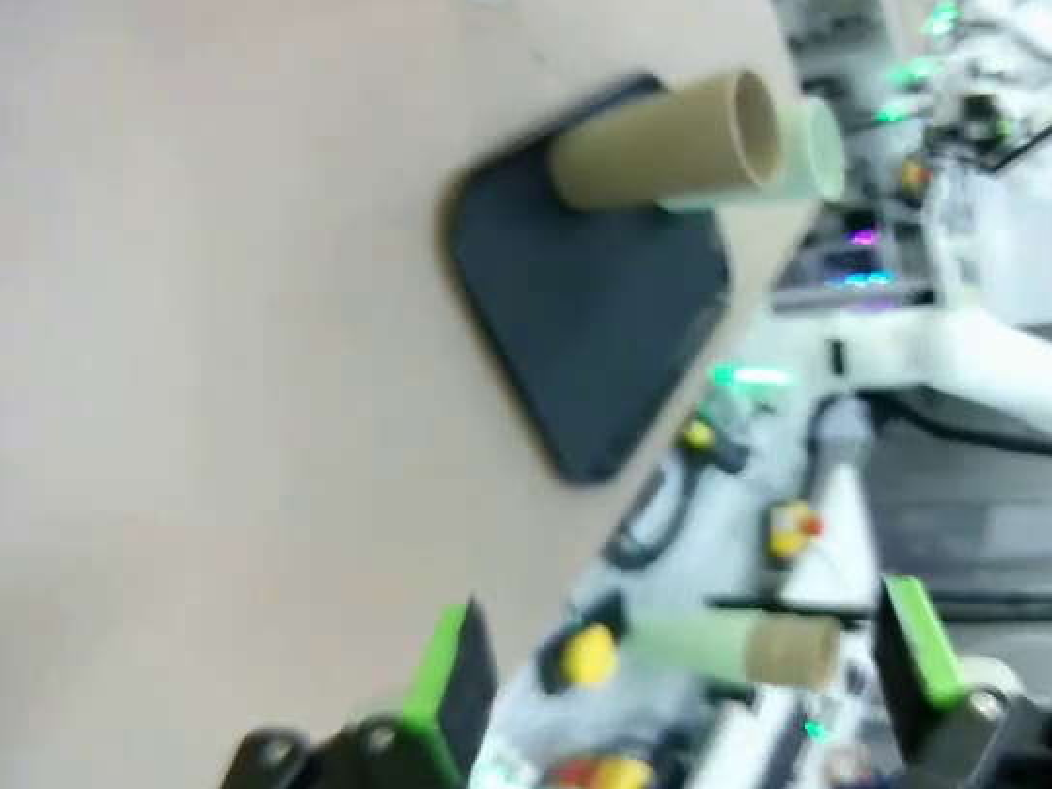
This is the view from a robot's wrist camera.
the brown cup at (706, 135) maximum length:
17 cm.
the brown cup at (706, 135) physical width:
7 cm.
proximity winner the black tray vs the brown cup at (706, 135):
The brown cup.
Distance (the black tray at (597, 306), the brown cup at (706, 135)):
18 cm.
